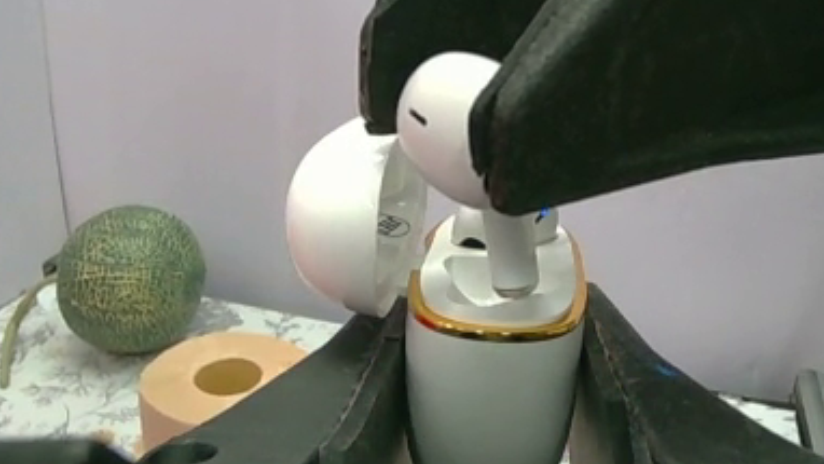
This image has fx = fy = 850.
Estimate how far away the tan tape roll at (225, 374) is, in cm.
52.9
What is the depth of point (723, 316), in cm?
76.8
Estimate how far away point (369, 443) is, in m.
0.08
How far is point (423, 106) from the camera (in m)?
0.09
